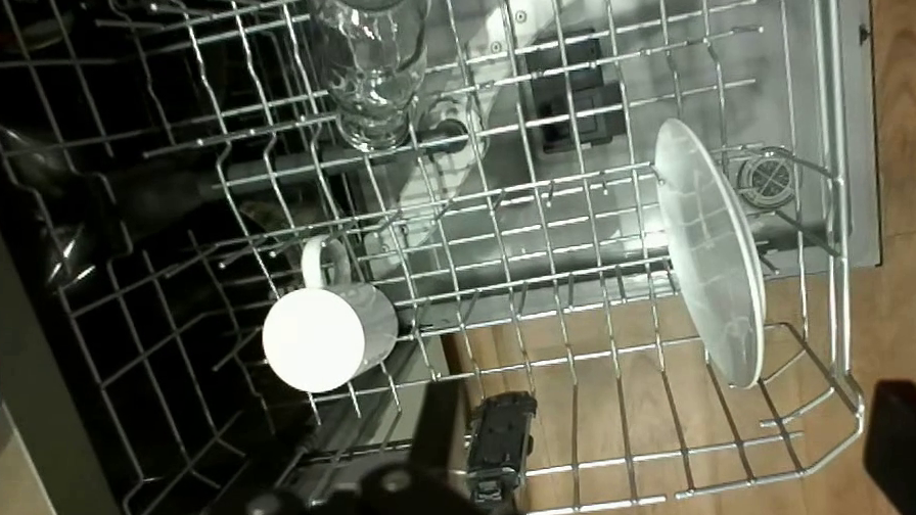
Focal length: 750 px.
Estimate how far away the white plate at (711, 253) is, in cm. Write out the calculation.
Actual size ~ 19.3 cm
Edge pixels: (678, 119), (749, 388)
Apparent size = sqrt((749 - 678)**2 + (388 - 119)**2) = 278 px
Depth = focal length * actual size / apparent size = 750 * 19.3 / 278 = 52.1 cm
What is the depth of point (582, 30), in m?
0.61
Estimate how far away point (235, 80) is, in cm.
62.7
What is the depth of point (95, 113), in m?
0.59
